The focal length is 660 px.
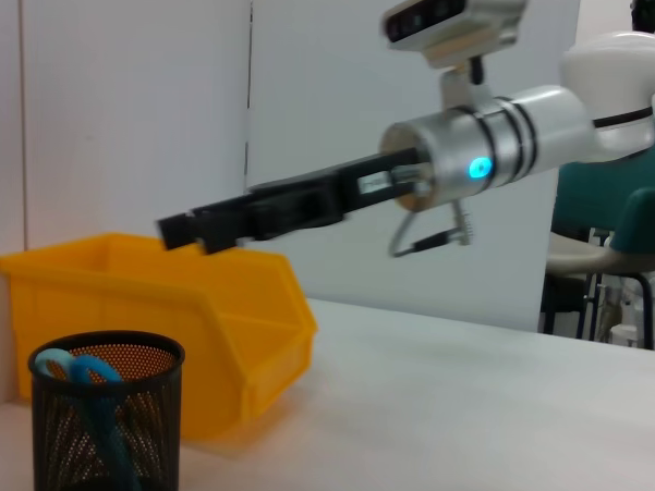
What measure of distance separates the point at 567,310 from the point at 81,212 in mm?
2164

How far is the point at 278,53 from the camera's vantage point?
86.3 centimetres

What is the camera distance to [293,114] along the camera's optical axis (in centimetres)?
87.4

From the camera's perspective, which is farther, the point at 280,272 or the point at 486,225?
the point at 486,225

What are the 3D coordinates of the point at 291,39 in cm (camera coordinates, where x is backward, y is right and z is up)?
(-85.6, -4.6, 26.5)

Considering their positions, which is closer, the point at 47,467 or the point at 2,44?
the point at 47,467

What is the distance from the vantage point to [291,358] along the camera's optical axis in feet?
1.750

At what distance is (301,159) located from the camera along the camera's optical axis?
2.897ft

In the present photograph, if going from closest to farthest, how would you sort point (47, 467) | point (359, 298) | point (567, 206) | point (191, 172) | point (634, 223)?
point (47, 467) < point (191, 172) < point (359, 298) < point (634, 223) < point (567, 206)

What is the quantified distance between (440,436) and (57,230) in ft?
1.183

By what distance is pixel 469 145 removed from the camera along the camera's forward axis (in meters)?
0.379

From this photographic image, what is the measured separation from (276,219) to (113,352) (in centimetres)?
14.1

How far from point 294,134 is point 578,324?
1951 mm

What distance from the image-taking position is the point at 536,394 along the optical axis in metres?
0.618

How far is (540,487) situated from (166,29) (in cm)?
54.6

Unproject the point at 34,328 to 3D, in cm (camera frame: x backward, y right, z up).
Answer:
(-51.4, -22.6, -6.4)

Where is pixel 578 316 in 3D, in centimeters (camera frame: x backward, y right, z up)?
(-251.6, 93.6, -26.5)

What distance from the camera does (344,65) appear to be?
0.843 m

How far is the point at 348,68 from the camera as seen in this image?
2.765 feet

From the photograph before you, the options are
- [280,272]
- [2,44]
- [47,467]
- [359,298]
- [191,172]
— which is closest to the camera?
[47,467]

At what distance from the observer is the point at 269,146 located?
2.923ft

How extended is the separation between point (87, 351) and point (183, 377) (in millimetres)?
95

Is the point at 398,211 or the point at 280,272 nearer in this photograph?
the point at 280,272
